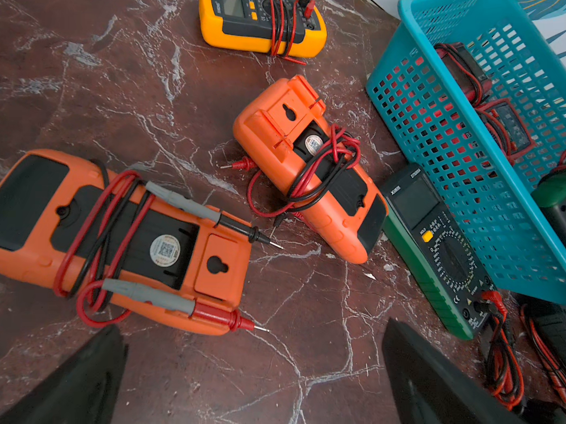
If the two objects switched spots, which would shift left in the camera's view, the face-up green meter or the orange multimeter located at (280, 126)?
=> the face-up green meter
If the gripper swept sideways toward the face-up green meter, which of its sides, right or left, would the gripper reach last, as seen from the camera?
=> right
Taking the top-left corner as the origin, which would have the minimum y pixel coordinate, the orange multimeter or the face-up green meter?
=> the orange multimeter
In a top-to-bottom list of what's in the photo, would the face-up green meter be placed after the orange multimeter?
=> yes
